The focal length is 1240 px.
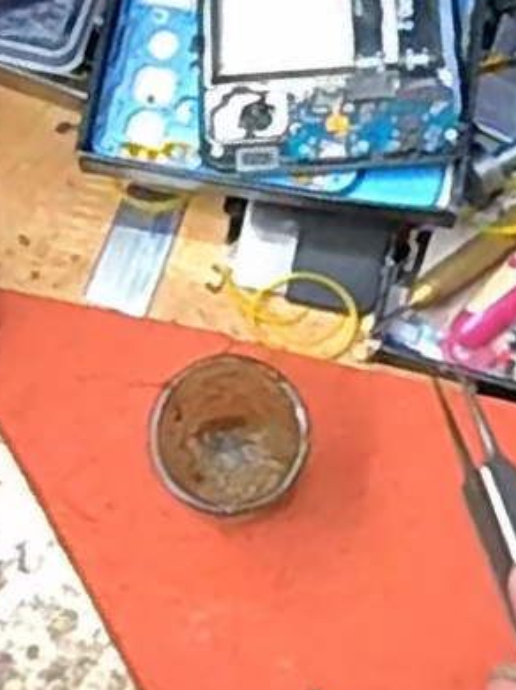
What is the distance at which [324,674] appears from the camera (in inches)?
12.88

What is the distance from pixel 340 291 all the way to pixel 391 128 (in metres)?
0.053

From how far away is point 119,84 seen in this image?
1.119 ft

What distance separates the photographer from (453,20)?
0.327 metres

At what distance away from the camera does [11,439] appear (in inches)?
13.45

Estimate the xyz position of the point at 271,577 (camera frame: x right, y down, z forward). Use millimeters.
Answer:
(4, 59, 334)

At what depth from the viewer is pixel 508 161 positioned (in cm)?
35.7

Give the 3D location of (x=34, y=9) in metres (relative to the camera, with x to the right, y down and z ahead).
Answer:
(-0.068, -0.102, 0.368)

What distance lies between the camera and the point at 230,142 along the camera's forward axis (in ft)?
1.086

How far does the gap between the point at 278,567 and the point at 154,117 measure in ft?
0.408

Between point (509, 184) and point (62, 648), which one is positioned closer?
point (62, 648)

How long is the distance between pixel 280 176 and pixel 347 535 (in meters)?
0.096

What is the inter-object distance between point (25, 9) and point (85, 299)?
0.091m

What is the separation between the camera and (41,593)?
32.9 cm

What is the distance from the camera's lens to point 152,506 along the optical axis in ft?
1.113

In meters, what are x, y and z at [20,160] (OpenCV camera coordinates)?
(-0.072, -0.056, 0.371)

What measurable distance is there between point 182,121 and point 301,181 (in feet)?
0.124

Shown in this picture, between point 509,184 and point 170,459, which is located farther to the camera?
point 509,184

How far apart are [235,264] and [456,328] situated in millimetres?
65

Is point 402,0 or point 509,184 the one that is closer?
point 402,0

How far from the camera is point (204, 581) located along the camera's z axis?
0.333m
